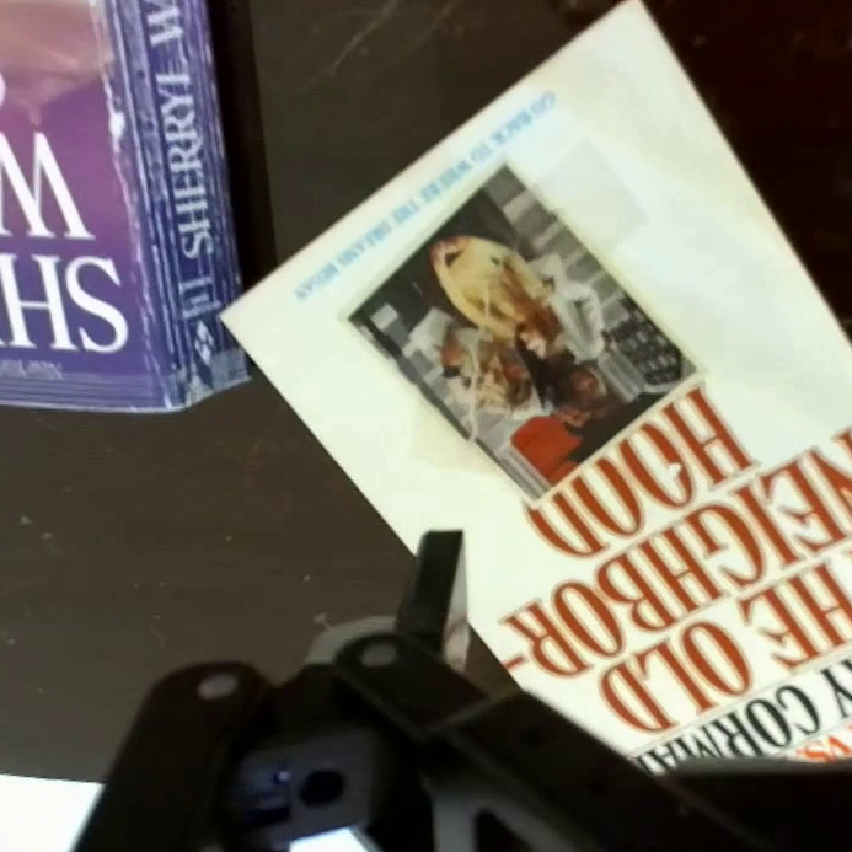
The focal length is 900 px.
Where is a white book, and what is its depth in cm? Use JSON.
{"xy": [552, 348], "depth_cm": 18.5}
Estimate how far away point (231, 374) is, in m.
0.210
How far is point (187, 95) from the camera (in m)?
0.184
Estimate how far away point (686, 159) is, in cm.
16.7
